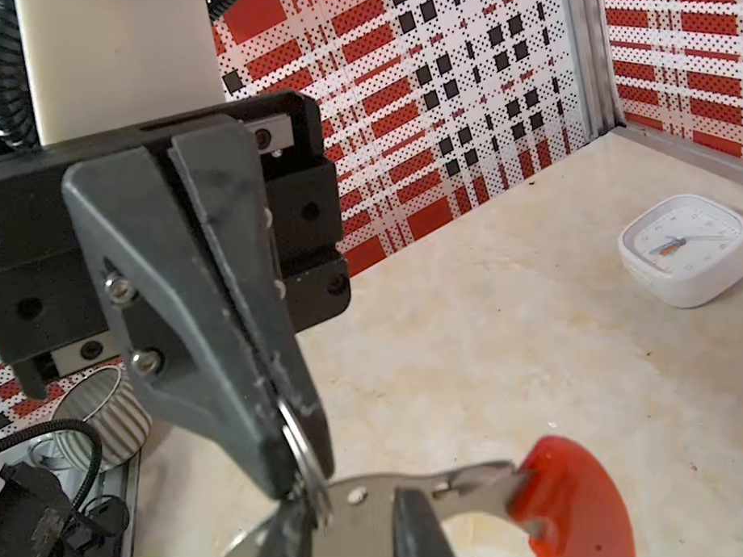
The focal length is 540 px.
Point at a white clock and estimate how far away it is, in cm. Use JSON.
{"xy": [685, 251], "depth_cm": 48.4}
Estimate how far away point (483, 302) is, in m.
0.590
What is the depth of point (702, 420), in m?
0.403
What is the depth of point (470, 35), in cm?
71.8
